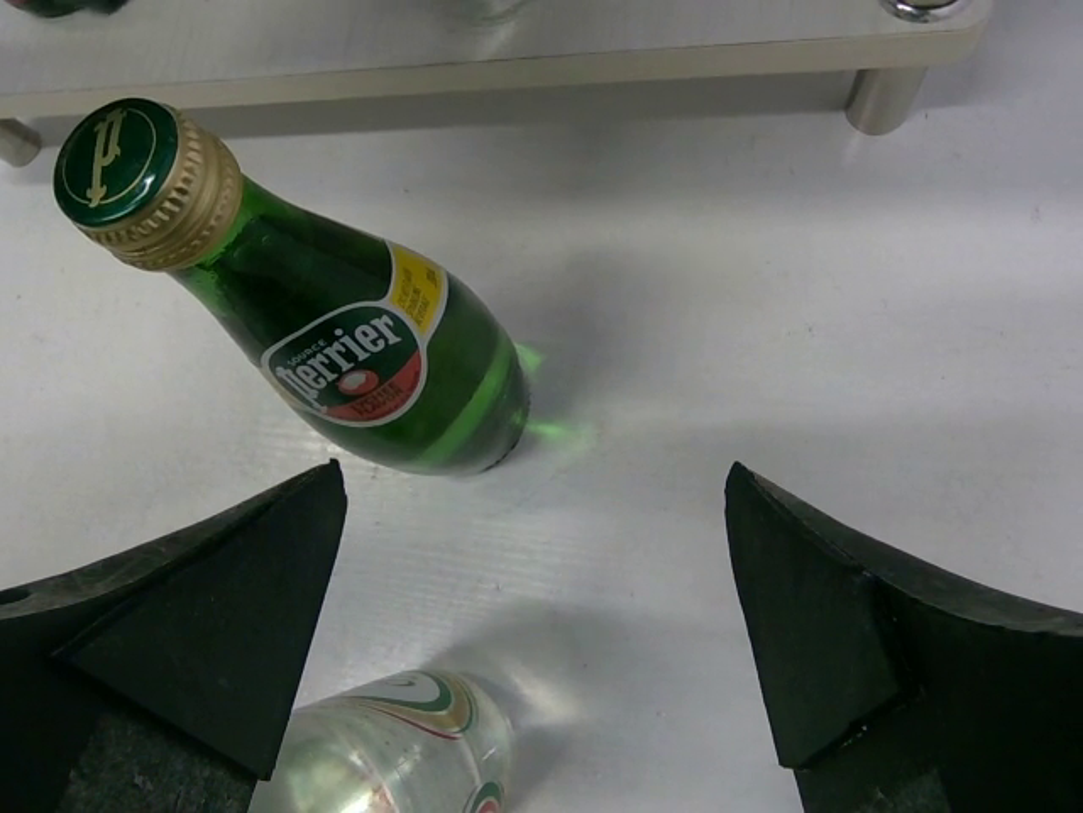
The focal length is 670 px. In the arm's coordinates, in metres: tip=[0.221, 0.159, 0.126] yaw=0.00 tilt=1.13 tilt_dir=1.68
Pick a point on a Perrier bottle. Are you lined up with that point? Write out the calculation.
Perrier bottle: at (374, 342)
Spot straight below the gripper: (616, 521)
Offset right in the picture ≈ -0.042 m
Offset up in the picture ≈ 0.037 m
Picture right, in the arm's axes = (cos(yaw), sin(yaw)) = (cos(0.00), sin(0.00)) = (1.000, 0.000)
Picture up, in the arm's axes = (-sin(yaw), cos(yaw)) = (0.000, 1.000)
Move = offset right × picture right + offset up × picture up = -0.042 × (1.000, 0.000) + 0.037 × (0.000, 1.000) = (-0.042, 0.037) m
Target = tip + move = (0.221, 0.159) + (-0.042, 0.037) = (0.179, 0.196) m
Distance to move = √((-0.042)² + 0.037²) = 0.056 m
Lined up (within 0.02 m)? 0.056 ≥ 0.02, so no
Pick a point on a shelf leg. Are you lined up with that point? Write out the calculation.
Shelf leg: at (885, 92)
Spot straight below the gripper: (616, 521)
Offset right in the picture ≈ 0.113 m
Offset up in the picture ≈ 0.163 m
Picture right, in the arm's axes = (cos(yaw), sin(yaw)) = (cos(0.00), sin(0.00)) = (1.000, 0.000)
Picture up, in the arm's axes = (-sin(yaw), cos(yaw)) = (0.000, 1.000)
Move = offset right × picture right + offset up × picture up = 0.113 × (1.000, 0.000) + 0.163 × (0.000, 1.000) = (0.113, 0.163) m
Target = tip + move = (0.221, 0.159) + (0.113, 0.163) = (0.334, 0.322) m
Distance to move = √(0.113² + 0.163²) = 0.198 m
Lined up (within 0.02 m)? 0.198 ≥ 0.02, so no
